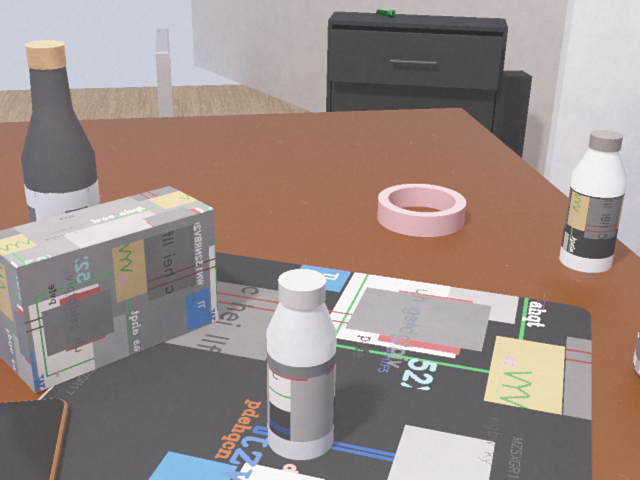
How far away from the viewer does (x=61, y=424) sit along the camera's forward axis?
573 mm

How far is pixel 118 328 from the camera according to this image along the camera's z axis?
0.650 m

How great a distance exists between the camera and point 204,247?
682mm

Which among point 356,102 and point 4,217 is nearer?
point 4,217

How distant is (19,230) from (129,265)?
86mm

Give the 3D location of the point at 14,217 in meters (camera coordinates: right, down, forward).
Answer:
(-0.341, -0.025, 0.921)

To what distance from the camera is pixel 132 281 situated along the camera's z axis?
644 mm

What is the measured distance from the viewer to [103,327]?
64.0 cm

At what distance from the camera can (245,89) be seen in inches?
198.82

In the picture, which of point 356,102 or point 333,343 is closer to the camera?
point 333,343

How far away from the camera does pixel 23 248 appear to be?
0.600 metres

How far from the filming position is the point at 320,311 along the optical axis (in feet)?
1.717

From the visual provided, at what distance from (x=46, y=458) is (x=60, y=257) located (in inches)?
5.57

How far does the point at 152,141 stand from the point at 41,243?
1.922 feet

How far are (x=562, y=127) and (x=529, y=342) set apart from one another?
1.559m

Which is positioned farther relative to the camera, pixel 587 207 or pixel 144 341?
pixel 587 207

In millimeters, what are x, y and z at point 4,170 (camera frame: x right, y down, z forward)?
(-404, -89, 1057)

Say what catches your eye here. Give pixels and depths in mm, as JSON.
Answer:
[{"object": "bottle", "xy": [595, 205], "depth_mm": 793}, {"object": "box", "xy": [105, 284], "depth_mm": 628}]
